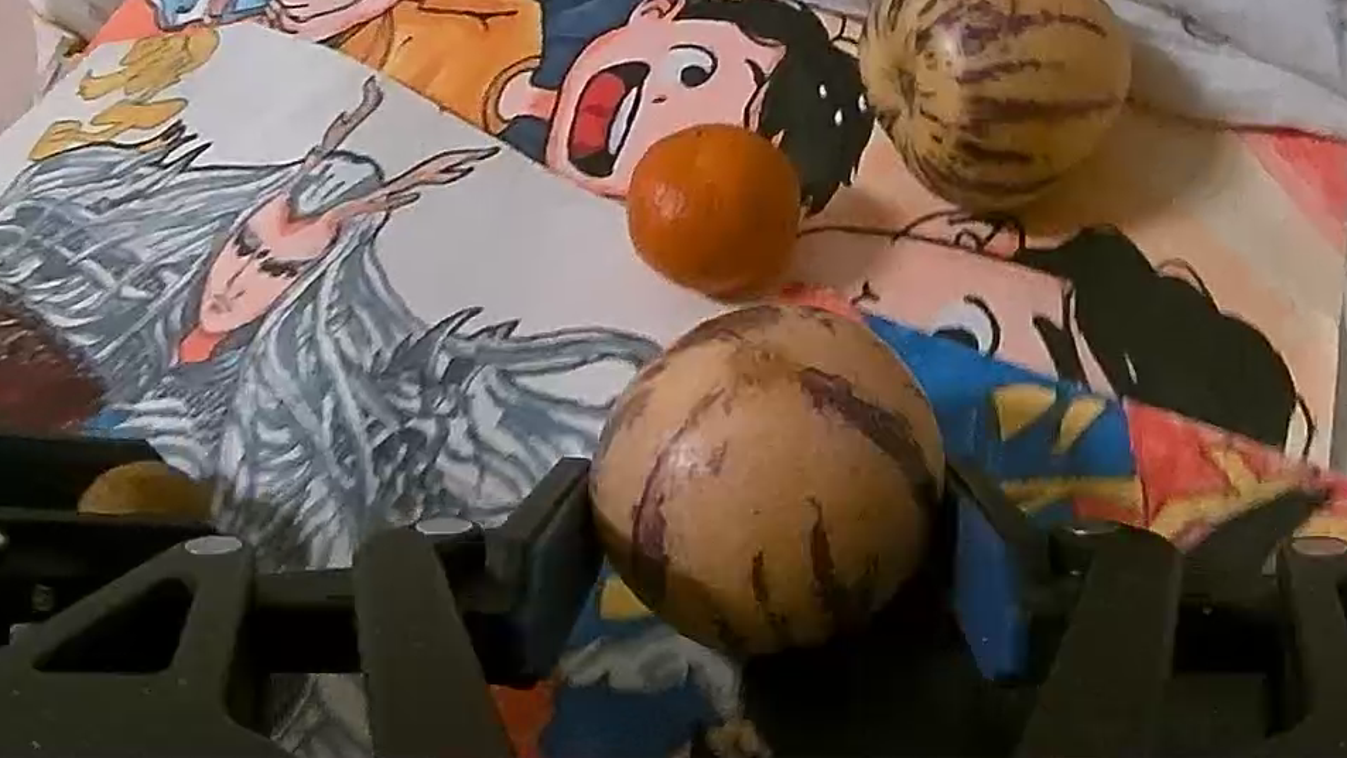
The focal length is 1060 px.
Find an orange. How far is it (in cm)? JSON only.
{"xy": [713, 194], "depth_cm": 20.0}
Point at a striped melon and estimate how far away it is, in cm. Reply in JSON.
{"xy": [995, 67], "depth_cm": 19.0}
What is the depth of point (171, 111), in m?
0.27
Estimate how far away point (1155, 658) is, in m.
0.07
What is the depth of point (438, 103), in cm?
25.7
